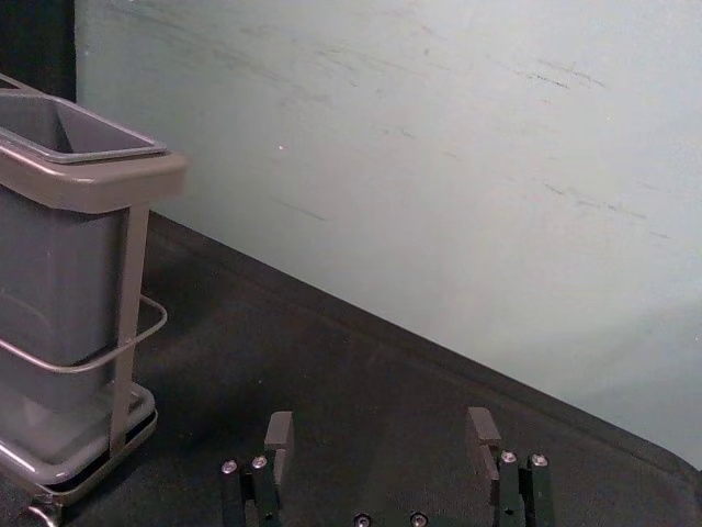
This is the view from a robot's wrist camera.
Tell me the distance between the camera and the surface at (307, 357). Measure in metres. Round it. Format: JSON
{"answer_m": 0.35}

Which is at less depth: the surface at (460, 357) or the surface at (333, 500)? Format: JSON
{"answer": "surface at (333, 500)"}

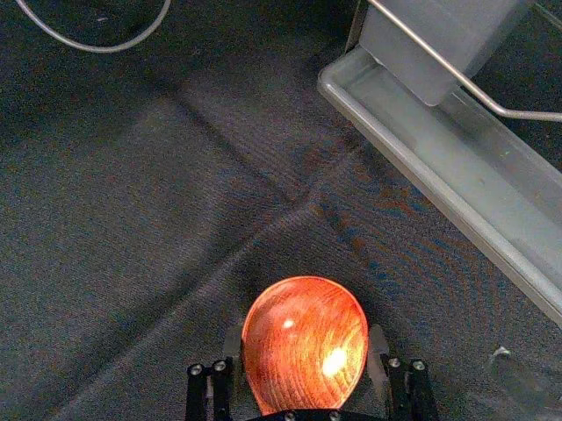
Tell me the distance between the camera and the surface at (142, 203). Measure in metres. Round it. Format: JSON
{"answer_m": 0.21}

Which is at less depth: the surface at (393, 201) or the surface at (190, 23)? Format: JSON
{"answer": "surface at (393, 201)"}

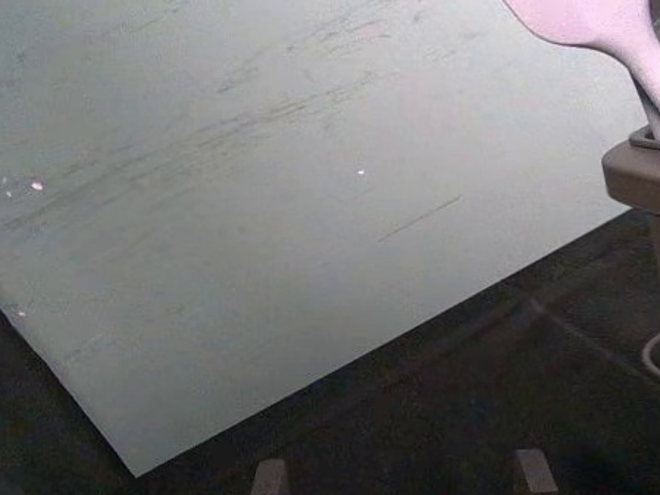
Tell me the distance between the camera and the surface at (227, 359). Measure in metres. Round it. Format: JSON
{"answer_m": 0.73}

